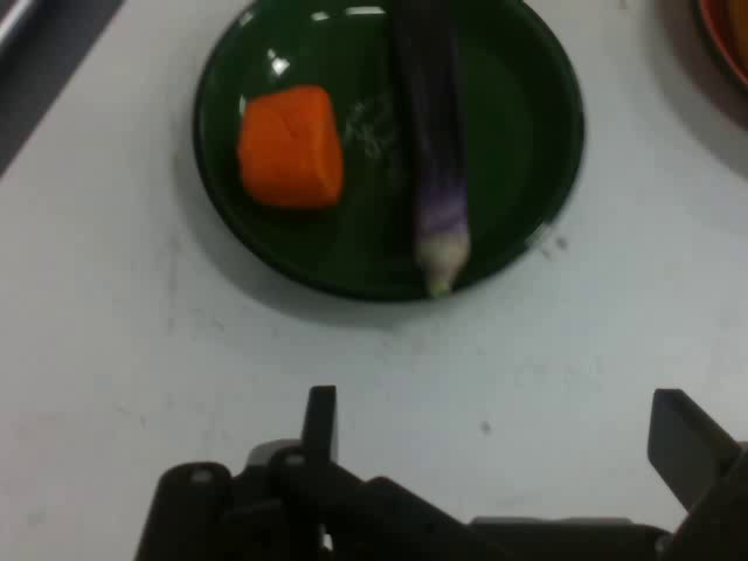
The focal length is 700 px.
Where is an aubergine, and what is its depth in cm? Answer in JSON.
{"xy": [429, 142], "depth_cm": 37.8}
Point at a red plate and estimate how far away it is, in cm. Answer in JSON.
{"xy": [727, 35], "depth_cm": 43.5}
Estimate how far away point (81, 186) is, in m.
0.417
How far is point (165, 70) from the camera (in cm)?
44.1
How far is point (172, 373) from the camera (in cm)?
38.3
